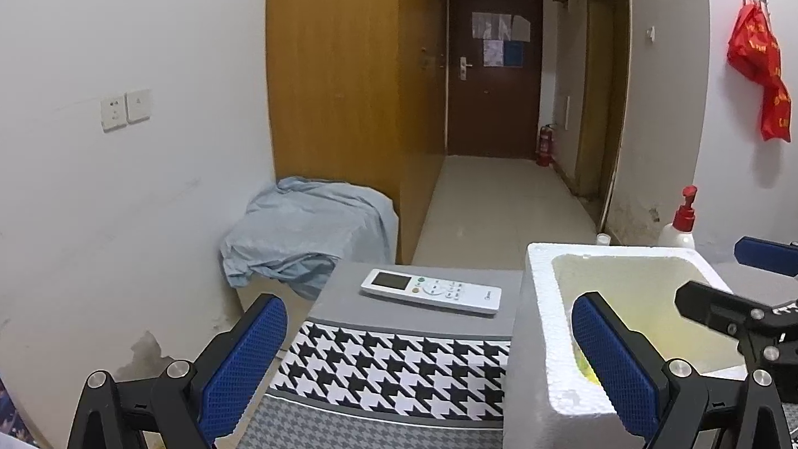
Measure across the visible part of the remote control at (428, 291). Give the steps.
True size ≈ 19.0 cm
Edge pixels: (363, 281), (499, 302)
Size in the image = √((499 − 363)² + (302 − 281)²) = 138 px
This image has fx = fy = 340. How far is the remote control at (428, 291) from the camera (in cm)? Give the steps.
Depth = focal length × true size ÷ size in the image = 340 × 19.0 ÷ 138 = 46.8 cm
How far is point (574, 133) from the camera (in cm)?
281.1
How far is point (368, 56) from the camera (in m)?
1.23
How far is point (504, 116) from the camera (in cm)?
369.1
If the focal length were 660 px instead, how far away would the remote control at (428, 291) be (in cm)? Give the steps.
Depth = focal length × true size ÷ size in the image = 660 × 19.0 ÷ 138 = 90.9 cm
